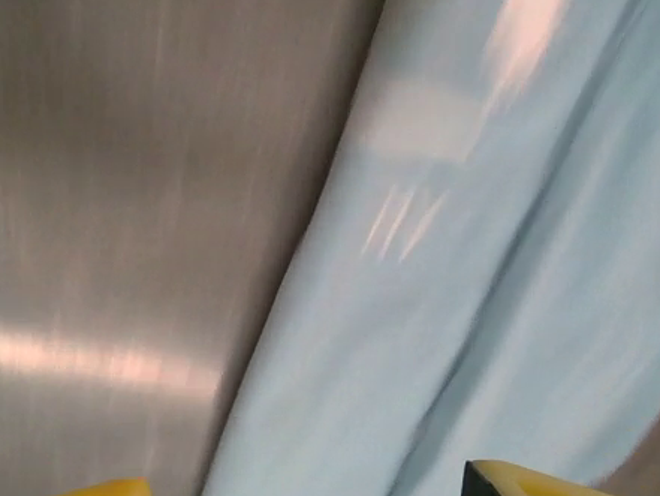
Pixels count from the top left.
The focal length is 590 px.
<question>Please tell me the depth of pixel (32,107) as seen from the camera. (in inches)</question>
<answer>4.9 in</answer>
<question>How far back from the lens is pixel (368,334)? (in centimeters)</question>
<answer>19.2 cm</answer>
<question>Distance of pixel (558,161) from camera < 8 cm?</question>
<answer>no</answer>
